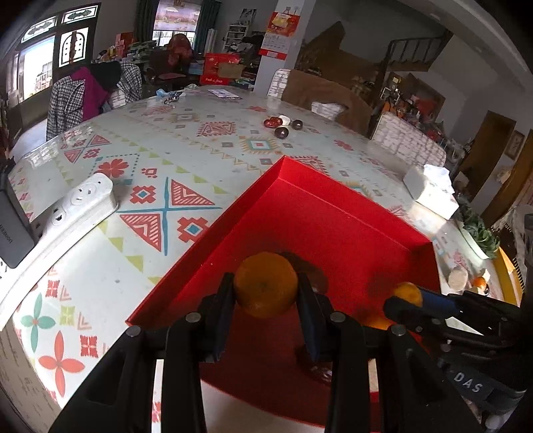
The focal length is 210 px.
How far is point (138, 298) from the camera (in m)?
0.13
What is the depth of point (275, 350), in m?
0.12
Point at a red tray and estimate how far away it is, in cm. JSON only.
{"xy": [295, 209], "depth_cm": 22.9}
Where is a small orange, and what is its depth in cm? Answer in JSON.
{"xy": [265, 281], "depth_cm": 9.9}
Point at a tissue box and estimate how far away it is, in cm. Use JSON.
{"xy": [424, 191], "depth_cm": 33.2}
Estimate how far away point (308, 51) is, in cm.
258.7
